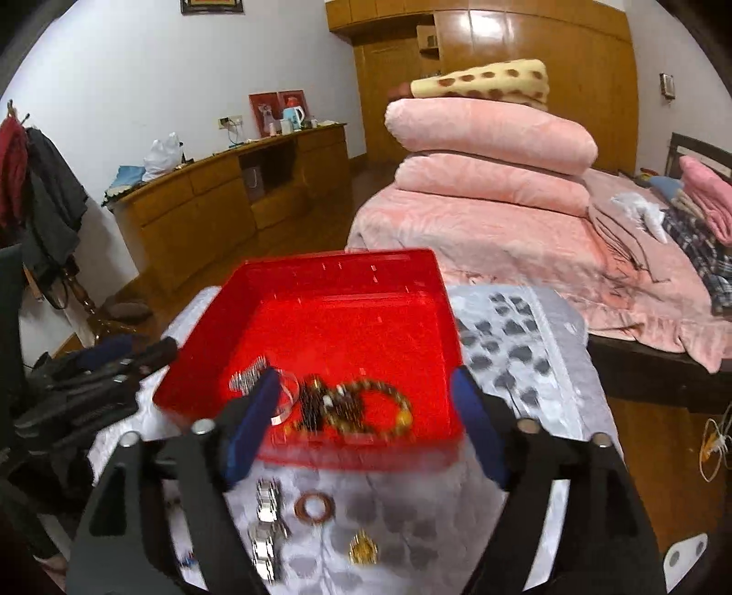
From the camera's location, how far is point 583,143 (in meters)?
0.51

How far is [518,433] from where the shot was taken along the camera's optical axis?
6.7 centimetres

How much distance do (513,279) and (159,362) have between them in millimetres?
690

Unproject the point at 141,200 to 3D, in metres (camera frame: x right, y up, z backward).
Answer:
(-1.145, 0.508, -1.019)

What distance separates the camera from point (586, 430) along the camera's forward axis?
6.89 inches

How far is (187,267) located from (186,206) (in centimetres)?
35.8

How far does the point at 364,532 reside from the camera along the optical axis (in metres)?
0.15

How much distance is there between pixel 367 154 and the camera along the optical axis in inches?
145.33

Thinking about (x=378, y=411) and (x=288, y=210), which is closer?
(x=378, y=411)

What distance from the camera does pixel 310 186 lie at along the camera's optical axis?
7.224 ft

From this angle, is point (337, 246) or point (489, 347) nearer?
point (489, 347)

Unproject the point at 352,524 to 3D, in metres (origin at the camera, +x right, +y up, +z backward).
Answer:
(-0.010, -0.162, -0.156)

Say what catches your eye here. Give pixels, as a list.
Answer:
- small gold pendant (364, 552)
- metal watch band (268, 527)
- bead bracelet (362, 408)
- copper ring (314, 506)

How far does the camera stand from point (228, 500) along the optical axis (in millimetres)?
168

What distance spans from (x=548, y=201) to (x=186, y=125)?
2217mm

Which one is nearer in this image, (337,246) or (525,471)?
(525,471)

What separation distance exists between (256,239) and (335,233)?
0.56 metres

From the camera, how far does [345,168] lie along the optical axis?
260.3 cm
